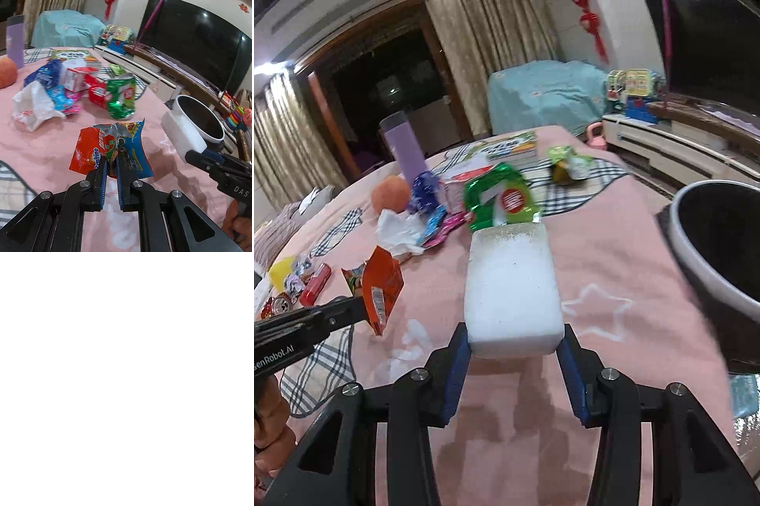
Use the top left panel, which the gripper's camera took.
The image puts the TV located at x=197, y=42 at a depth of 90 centimetres.
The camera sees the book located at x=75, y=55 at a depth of 39 centimetres.
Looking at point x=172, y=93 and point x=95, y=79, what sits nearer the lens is point x=95, y=79.
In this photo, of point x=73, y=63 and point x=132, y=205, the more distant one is point x=73, y=63.
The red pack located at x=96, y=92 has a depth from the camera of 23 centimetres.
